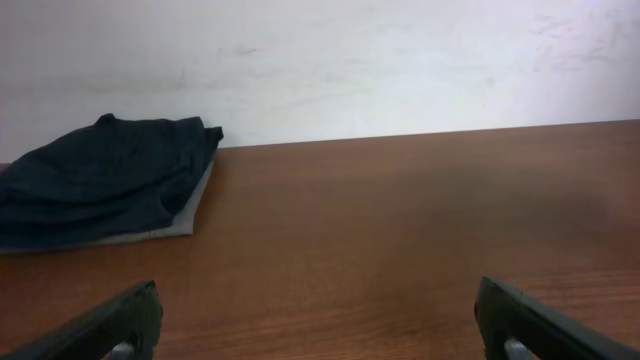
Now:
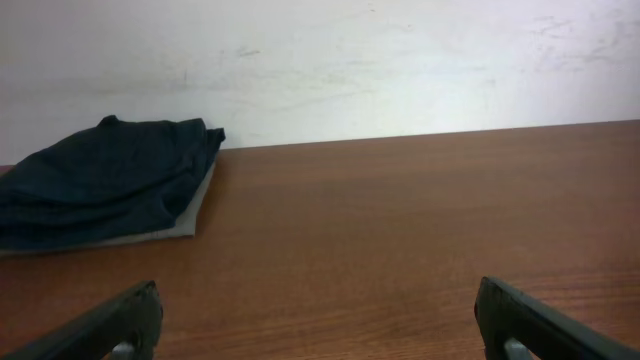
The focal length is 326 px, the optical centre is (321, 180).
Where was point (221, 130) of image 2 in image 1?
[219, 129]
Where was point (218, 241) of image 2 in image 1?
[216, 240]
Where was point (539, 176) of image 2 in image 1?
[537, 175]
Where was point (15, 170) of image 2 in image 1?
[11, 168]
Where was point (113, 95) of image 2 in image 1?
[111, 93]
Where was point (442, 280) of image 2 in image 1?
[440, 279]
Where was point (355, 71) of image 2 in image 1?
[354, 70]
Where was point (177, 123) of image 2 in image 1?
[175, 121]
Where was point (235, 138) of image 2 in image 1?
[233, 137]
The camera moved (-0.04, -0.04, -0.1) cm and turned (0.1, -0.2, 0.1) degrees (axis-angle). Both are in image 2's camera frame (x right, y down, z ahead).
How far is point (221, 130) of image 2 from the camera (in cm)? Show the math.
Same point in image 1: (219, 129)
Lens distortion: small
With the camera's turn undone = (219, 129) rotated by (-0.1, 0.2, -0.1) degrees = (220, 130)
Disparity in x = 220 − 221 = -1 px, too small to triangulate
Depth by eye ≈ 56.1 cm
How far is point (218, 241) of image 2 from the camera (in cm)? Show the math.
Same point in image 1: (216, 240)
Lens distortion: small
With the camera's turn undone = (216, 240) rotated by (-0.1, 0.2, -0.1) degrees = (217, 241)
Disparity in x = 217 − 218 = -1 px, too small to triangulate
Depth by eye ≈ 38.1 cm
